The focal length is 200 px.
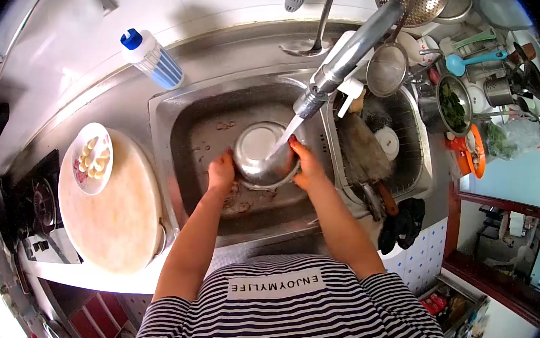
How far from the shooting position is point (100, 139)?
37.1cm

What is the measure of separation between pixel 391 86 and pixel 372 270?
320mm

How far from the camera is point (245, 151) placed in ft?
1.452

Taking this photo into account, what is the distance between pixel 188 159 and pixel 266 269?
43.5 centimetres

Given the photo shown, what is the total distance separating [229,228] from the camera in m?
0.557

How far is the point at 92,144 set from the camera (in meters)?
0.367

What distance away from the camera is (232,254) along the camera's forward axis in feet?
1.417

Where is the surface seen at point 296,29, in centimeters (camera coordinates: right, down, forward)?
(6.8, -34.8, 41.2)

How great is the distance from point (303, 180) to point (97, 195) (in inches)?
20.92

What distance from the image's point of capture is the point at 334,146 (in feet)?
1.488

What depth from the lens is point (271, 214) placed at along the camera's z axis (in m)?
0.580

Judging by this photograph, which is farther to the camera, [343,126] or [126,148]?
[343,126]

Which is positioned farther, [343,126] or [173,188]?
[343,126]

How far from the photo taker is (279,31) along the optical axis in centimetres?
41.3

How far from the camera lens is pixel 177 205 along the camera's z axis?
42.8cm

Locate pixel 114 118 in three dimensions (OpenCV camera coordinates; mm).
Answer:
(-539, -188, 533)

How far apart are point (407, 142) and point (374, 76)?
0.331 meters

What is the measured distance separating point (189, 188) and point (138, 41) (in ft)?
1.536

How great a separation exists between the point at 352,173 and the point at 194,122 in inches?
18.70

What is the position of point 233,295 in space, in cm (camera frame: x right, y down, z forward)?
(-4.6, 16.3, 22.1)
